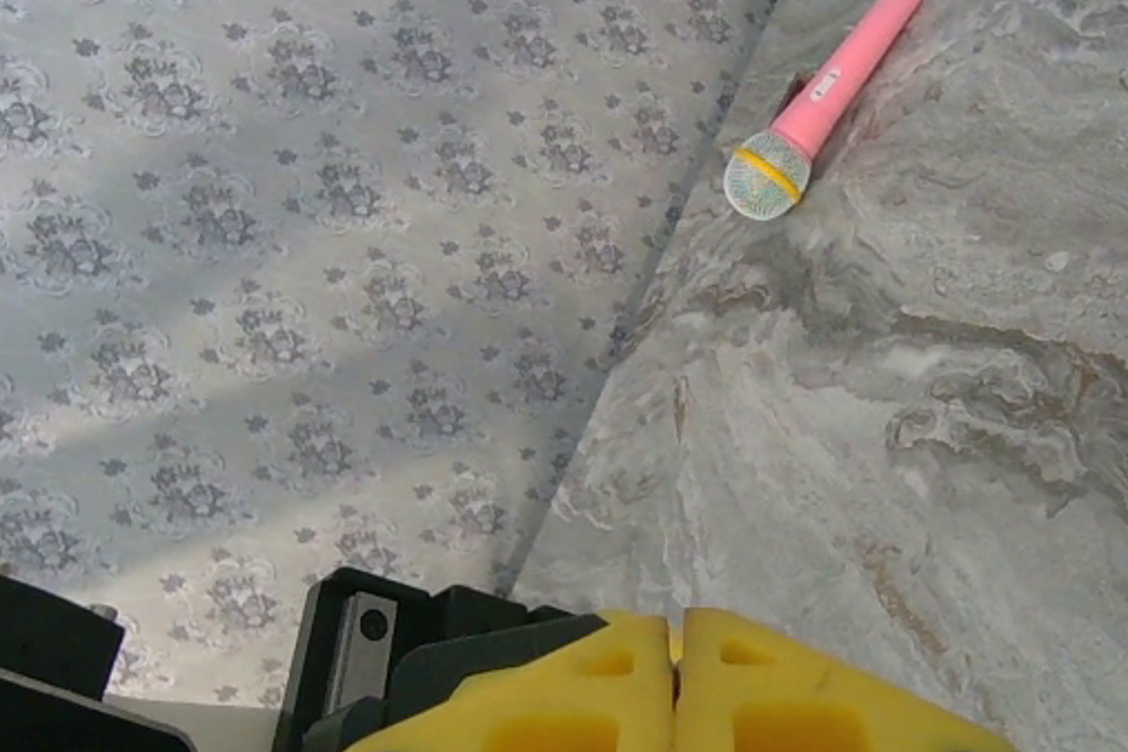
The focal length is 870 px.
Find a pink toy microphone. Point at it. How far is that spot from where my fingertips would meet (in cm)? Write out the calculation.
Where the fingertips would meet: pixel (675, 661), depth ≈ 9.3 cm
Pink toy microphone: pixel (768, 170), depth ≈ 54.1 cm
Forward = object depth − fingertip depth = 54.1 − 9.3 = 44.8 cm
Right of the fingertips ≈ 6.3 cm
Down from the fingertips ≈ -13.6 cm
Straight-line distance = √(forward² + right² + down²) = √(44.8² + 6.3² + (-13.6)²) = 47.2 cm
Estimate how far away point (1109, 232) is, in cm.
36.7
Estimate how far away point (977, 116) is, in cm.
46.7
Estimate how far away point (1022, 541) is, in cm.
33.5
